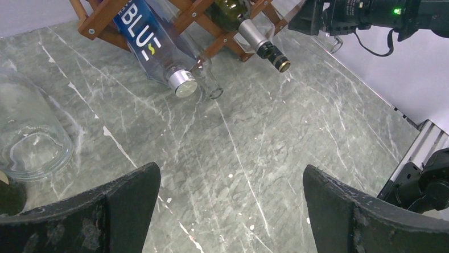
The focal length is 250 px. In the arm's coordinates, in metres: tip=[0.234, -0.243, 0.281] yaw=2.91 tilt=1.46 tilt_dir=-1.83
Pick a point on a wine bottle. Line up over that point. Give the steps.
Wine bottle: pixel (12, 188)
Spot straight below the gripper: (189, 243)
Gap right in the image ≈ -0.238 m
Gap up in the image ≈ 0.048 m
Image right, in the arm's axes = (cos(yaw), sin(yaw)) = (cos(2.91), sin(2.91)) = (-0.973, 0.230)
Image up, in the arm's axes = (-sin(yaw), cos(yaw)) = (-0.230, -0.973)
Move = gap right * image right + gap up * image up = -0.238 * (-0.973, 0.230) + 0.048 * (-0.230, -0.973) = (0.221, -0.101) m
New position = tip + move = (0.234, -0.243) + (0.221, -0.101) = (0.455, -0.344) m
Length of the move = sqrt(0.221^2 + (-0.101)^2) = 0.243 m
Lined up before the move (within 0.02 m)? 0.243 >= 0.02, so no
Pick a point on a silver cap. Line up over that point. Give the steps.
Silver cap: pixel (181, 82)
Spot straight below the gripper: (189, 243)
Gap right in the image ≈ -0.045 m
Gap up in the image ≈ 0.169 m
Image right, in the arm's axes = (cos(yaw), sin(yaw)) = (cos(2.91), sin(2.91)) = (-0.973, 0.230)
Image up, in the arm's axes = (-sin(yaw), cos(yaw)) = (-0.230, -0.973)
Move = gap right * image right + gap up * image up = -0.045 * (-0.973, 0.230) + 0.169 * (-0.230, -0.973) = (0.005, -0.175) m
New position = tip + move = (0.234, -0.243) + (0.005, -0.175) = (0.239, -0.418) m
Length of the move = sqrt(0.005^2 + (-0.175)^2) = 0.175 m
Lined up before the move (within 0.02 m)? 0.175 >= 0.02, so no
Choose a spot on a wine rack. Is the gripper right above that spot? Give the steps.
Wine rack: pixel (96, 27)
Spot straight below the gripper: (189, 243)
Gap right in the image ≈ -0.168 m
Gap up in the image ≈ 0.235 m
Image right, in the arm's axes = (cos(yaw), sin(yaw)) = (cos(2.91), sin(2.91)) = (-0.973, 0.230)
Image up, in the arm's axes = (-sin(yaw), cos(yaw)) = (-0.230, -0.973)
Move = gap right * image right + gap up * image up = -0.168 * (-0.973, 0.230) + 0.235 * (-0.230, -0.973) = (0.109, -0.267) m
New position = tip + move = (0.234, -0.243) + (0.109, -0.267) = (0.343, -0.510) m
Length of the move = sqrt(0.109^2 + (-0.267)^2) = 0.288 m
Lined up (within 0.02 m)? 0.288 >= 0.02, so no
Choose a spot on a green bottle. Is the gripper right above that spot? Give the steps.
Green bottle: pixel (228, 12)
Spot straight below the gripper: (189, 243)
Gap right in the image ≈ 0.009 m
Gap up in the image ≈ 0.342 m
Image right, in the arm's axes = (cos(yaw), sin(yaw)) = (cos(2.91), sin(2.91)) = (-0.973, 0.230)
Image up, in the arm's axes = (-sin(yaw), cos(yaw)) = (-0.230, -0.973)
Move = gap right * image right + gap up * image up = 0.009 * (-0.973, 0.230) + 0.342 * (-0.230, -0.973) = (-0.087, -0.331) m
New position = tip + move = (0.234, -0.243) + (-0.087, -0.331) = (0.147, -0.574) m
Length of the move = sqrt((-0.087)^2 + (-0.331)^2) = 0.342 m
Lined up (within 0.02 m)? 0.342 >= 0.02, so no
